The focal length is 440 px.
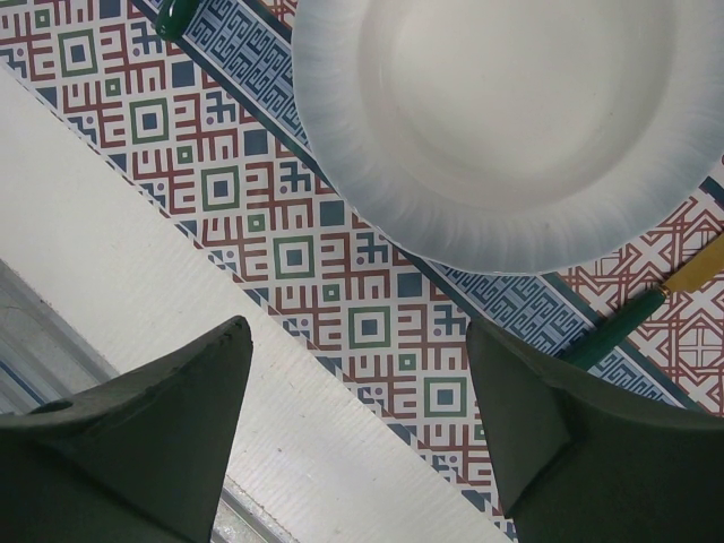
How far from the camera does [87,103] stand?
27.2 centimetres

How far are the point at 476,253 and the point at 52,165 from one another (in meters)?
0.271

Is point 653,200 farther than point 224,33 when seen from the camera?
No

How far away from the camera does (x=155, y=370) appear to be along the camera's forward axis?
96mm

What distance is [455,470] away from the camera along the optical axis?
270 millimetres

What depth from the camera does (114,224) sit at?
280 millimetres

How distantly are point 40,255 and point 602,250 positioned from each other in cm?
34.0

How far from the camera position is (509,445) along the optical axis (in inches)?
4.31

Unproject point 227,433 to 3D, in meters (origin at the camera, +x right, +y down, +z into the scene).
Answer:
(-0.039, 0.046, 0.126)

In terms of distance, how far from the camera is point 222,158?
265mm

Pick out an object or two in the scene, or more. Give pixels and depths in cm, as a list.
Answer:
- green handle (628, 318): 23.8 cm

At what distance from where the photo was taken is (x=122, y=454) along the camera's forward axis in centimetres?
7.1

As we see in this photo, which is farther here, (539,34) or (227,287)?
(227,287)

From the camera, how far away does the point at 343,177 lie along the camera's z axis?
218mm

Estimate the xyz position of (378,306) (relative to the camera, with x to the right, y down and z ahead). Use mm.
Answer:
(9, 19, 263)

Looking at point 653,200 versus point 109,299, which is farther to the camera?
point 109,299

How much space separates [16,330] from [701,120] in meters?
0.424

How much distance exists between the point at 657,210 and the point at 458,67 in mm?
122
